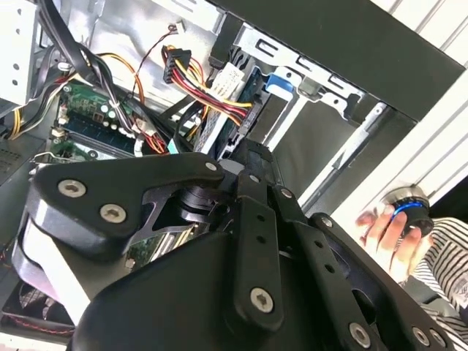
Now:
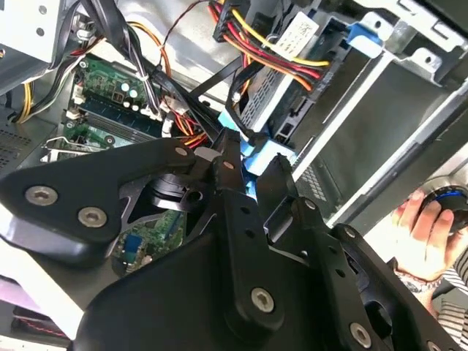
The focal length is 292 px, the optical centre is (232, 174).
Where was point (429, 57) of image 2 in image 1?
[337, 99]
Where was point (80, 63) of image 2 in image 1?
[63, 88]
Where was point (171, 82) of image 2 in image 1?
[141, 108]
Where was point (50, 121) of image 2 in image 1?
[39, 137]
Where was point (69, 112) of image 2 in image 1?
[54, 131]
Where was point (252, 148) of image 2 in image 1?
hidden
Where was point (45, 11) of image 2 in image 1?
[18, 67]
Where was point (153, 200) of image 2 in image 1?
on the gripper
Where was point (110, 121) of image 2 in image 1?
[90, 139]
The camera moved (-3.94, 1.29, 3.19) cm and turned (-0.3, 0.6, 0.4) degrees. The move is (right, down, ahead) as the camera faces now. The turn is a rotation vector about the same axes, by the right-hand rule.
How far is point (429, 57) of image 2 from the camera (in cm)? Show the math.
Match in image 1: (337, 99)
Lens distortion: small
With the camera's turn undone = (337, 99) rotated by (0.3, -0.6, -0.4) degrees = (333, 97)
Parallax in x = 333 − 429 = -96 px
Pixels from centre = 333 − 232 = 101 px
Depth = (focal length × move right − pixels from centre × move ahead) ÷ parallax = (292 × (-3.94) − 101 × 3.19) ÷ (-96) = (-1150.48 − 322.19) ÷ (-96) = -1472.67 ÷ (-96) = 15.3 cm
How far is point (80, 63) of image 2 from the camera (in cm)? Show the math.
Match in image 1: (63, 88)
Lens distortion: small
With the camera's turn undone = (63, 88) rotated by (0.3, -0.6, -0.4) degrees = (58, 87)
Parallax in y = 87 − 63 = 24 px
Pixels from centre = 87 − 174 = -87 px
Depth = (focal length × move down − pixels from centre × move ahead) ÷ parallax = (292 × 1.29 − (-87) × 3.19) ÷ 24 = (376.68 − (-277.53)) ÷ 24 = 654.21 ÷ 24 = 27.3 cm
